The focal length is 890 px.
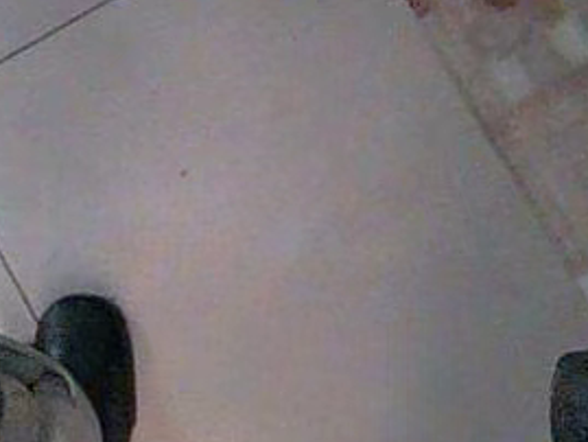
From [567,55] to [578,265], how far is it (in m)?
0.152

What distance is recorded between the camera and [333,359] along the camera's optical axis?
2.095 feet

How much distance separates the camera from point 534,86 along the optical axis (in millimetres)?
660

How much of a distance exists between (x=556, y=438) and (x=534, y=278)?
0.573 meters

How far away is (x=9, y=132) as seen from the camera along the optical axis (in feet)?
2.012

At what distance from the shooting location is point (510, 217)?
2.156 ft

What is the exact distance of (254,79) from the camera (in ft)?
2.082

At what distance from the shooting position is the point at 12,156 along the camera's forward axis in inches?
24.14

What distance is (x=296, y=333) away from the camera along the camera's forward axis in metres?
0.636

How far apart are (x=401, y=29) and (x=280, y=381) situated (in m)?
0.266

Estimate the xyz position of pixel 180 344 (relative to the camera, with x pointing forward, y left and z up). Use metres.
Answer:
(0.626, 0.082, -0.089)

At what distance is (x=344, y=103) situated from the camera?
2.108ft

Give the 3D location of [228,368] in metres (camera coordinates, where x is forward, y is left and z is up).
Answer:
(0.630, 0.048, -0.107)

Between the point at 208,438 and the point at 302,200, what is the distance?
18.5 cm

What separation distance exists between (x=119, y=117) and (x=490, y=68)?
0.269m

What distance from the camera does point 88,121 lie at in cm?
62.0

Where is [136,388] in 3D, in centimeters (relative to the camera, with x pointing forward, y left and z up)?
(62.3, 11.4, -12.1)

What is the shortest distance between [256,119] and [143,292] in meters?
0.147
